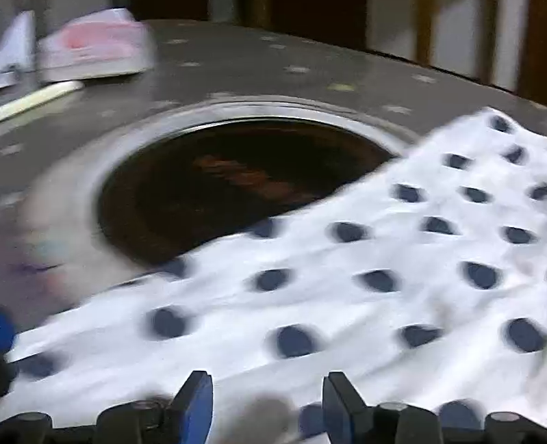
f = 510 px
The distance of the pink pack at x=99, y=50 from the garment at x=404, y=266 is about 45.5 cm.
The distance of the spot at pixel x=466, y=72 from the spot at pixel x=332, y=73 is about 189.5 cm.
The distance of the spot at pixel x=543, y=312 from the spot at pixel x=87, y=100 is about 50.2 cm.
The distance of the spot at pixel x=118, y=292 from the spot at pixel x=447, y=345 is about 15.8 cm.
